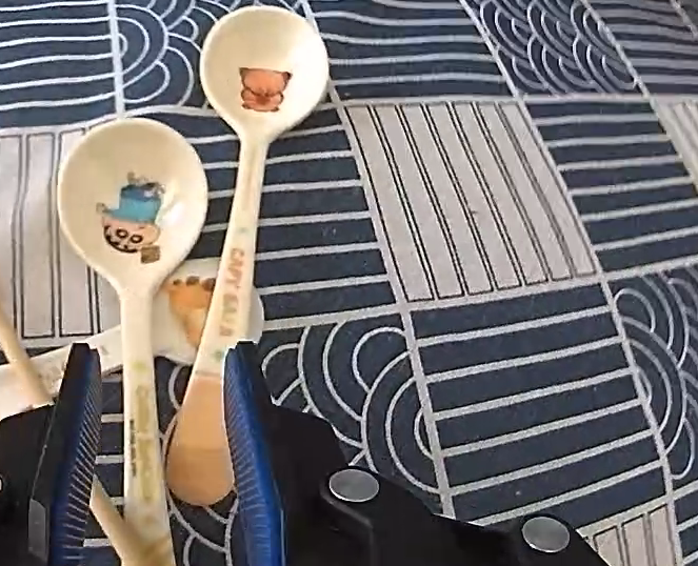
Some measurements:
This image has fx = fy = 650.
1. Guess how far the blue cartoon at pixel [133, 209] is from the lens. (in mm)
~172 mm
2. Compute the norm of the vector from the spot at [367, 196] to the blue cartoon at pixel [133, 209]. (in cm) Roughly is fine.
~7 cm
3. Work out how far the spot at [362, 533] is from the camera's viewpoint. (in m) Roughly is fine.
~0.08 m
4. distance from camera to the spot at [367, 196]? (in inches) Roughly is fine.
~8 in
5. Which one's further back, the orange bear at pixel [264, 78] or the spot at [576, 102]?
the spot at [576, 102]
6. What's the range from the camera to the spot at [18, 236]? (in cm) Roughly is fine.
~17 cm
